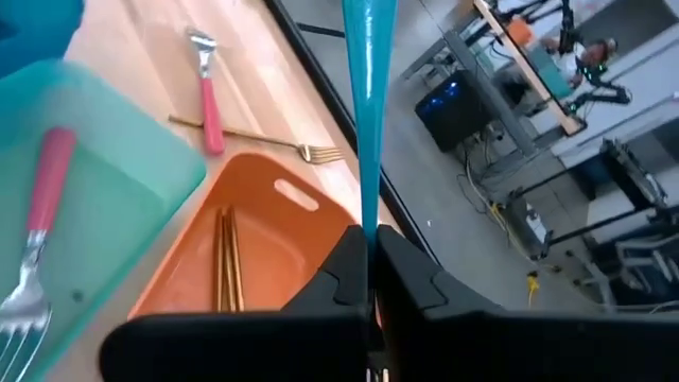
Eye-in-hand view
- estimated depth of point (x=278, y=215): 34 centimetres
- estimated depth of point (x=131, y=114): 26 centimetres
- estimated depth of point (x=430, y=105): 302 centimetres
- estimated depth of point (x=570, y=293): 315 centimetres
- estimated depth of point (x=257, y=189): 32 centimetres
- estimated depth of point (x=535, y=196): 342 centimetres
